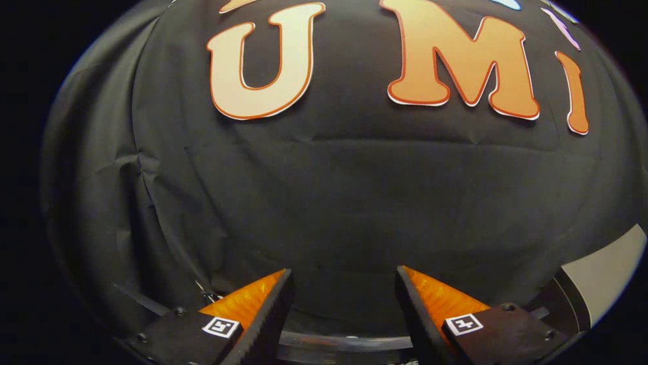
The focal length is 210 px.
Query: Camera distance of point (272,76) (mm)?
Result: approx. 403 mm
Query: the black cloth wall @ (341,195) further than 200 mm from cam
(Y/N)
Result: Y
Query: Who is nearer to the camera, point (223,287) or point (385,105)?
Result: point (385,105)
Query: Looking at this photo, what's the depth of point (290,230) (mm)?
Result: approx. 532 mm
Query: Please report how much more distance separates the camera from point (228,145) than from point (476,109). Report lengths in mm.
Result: approx. 175 mm
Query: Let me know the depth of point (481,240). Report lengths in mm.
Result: approx. 406 mm
